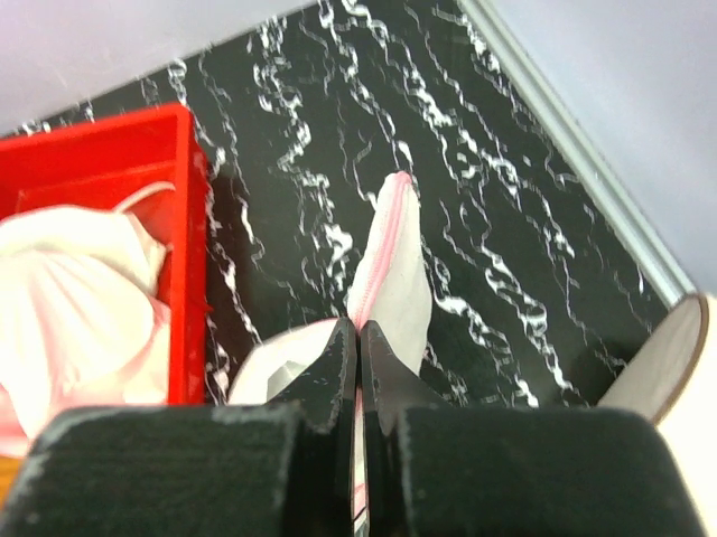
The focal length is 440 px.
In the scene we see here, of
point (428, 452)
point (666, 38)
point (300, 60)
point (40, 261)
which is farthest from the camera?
point (300, 60)

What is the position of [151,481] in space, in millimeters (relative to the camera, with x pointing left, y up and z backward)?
(15, -15, -31)

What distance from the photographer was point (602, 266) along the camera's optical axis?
16.86 inches

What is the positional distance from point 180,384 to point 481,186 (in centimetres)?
35.6

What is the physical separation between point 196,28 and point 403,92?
30.0 cm

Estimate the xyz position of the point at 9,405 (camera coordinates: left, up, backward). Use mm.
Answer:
(287, -107, -352)

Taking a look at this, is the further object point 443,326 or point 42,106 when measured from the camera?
point 42,106

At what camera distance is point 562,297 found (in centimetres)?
42.4

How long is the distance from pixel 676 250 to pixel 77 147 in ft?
2.134

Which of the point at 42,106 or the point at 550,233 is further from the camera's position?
the point at 42,106

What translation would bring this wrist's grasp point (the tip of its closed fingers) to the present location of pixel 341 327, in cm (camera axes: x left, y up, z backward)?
(0.5, 0.3, 1.7)

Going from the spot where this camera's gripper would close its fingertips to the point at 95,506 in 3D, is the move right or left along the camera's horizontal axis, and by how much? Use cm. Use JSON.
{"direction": "left", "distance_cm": 1.7}

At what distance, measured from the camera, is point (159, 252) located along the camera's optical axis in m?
0.480

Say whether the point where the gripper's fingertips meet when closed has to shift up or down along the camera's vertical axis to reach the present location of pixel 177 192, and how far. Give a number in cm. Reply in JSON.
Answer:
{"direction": "up", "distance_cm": 9.9}

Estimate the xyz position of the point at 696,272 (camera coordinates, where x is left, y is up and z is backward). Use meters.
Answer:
(-0.315, 0.001, -0.410)

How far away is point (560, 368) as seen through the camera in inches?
15.86

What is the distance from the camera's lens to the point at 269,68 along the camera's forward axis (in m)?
0.578

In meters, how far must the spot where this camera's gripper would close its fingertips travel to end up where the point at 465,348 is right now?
0.295

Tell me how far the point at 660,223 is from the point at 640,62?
15.3 centimetres

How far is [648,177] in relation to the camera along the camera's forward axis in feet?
1.422

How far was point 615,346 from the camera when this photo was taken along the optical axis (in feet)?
1.319

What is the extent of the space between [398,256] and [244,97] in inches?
19.36

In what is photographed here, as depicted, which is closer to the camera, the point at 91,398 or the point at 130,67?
the point at 91,398

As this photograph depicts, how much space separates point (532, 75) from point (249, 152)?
1.154ft

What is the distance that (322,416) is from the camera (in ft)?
0.238

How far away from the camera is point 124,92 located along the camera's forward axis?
60.3cm

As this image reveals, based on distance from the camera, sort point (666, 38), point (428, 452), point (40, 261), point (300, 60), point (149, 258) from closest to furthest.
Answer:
point (428, 452) < point (666, 38) < point (40, 261) < point (149, 258) < point (300, 60)
